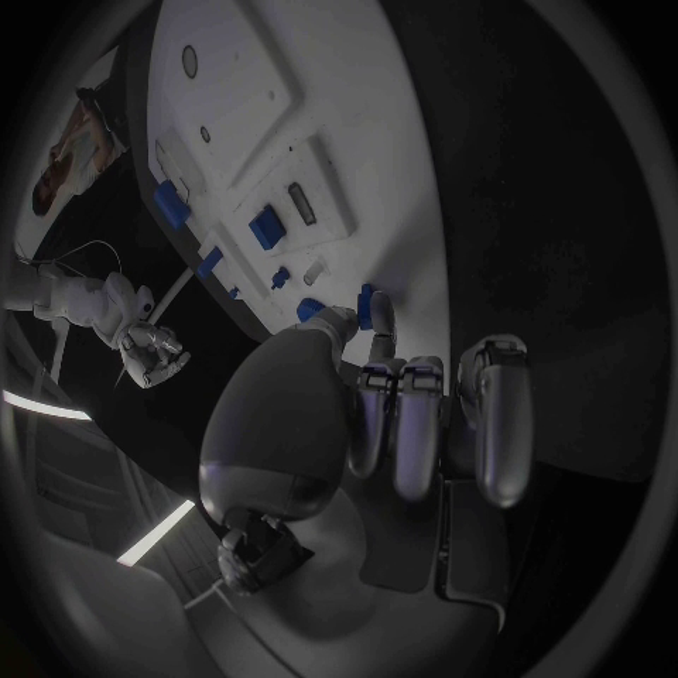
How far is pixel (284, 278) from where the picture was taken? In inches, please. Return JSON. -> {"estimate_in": 7.8}
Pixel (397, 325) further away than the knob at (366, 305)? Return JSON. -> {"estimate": true}
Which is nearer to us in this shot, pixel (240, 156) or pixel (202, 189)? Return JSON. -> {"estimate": "pixel (240, 156)"}
